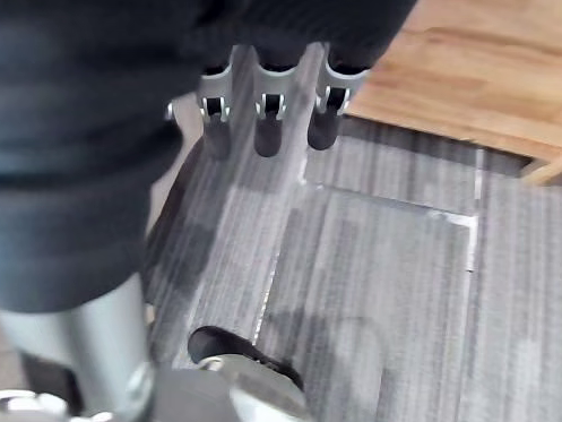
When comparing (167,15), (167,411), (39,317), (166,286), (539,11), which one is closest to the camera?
(167,15)

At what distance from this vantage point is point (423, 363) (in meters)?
0.57

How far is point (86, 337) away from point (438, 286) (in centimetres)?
59.5

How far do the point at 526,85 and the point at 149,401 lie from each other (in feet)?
1.71

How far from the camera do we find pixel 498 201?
635 millimetres

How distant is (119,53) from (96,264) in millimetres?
46

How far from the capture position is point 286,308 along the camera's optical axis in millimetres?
586

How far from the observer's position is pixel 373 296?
59.3cm

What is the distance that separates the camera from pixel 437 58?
18.22 inches

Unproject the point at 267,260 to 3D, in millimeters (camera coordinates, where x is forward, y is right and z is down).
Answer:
(608, -24, 85)

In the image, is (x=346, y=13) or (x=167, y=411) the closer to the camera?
(x=346, y=13)

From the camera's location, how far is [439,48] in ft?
1.47

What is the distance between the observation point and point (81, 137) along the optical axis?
54mm

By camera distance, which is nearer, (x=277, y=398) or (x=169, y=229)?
(x=277, y=398)

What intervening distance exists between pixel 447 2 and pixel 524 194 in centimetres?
37.9

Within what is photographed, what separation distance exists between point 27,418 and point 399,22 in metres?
0.15

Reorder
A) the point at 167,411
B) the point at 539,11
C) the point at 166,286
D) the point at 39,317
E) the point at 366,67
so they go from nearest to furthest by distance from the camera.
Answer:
the point at 39,317
the point at 366,67
the point at 167,411
the point at 539,11
the point at 166,286

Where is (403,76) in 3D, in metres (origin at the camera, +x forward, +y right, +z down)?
(0.508, 0.162, -0.182)

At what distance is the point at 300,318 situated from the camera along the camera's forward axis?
0.58 meters

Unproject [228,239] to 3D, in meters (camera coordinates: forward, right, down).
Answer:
(0.618, -0.091, 0.050)

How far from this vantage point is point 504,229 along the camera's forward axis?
623mm

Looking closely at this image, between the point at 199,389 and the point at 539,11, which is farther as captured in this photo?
the point at 539,11

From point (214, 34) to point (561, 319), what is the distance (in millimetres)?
692
